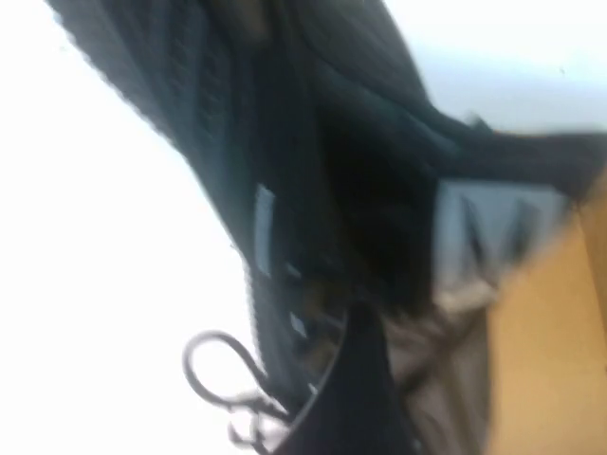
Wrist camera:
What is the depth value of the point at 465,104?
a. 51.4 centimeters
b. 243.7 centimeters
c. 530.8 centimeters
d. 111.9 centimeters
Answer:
a.
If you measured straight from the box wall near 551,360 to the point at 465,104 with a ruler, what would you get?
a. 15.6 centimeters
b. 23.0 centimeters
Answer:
b.
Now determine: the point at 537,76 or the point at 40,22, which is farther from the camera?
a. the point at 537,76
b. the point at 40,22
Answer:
a.
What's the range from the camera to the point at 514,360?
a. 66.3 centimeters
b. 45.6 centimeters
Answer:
b.
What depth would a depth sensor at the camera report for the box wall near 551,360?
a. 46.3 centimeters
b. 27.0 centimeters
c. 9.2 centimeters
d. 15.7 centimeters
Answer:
a.
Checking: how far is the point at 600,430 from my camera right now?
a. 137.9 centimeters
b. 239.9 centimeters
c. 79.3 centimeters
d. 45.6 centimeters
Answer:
d.
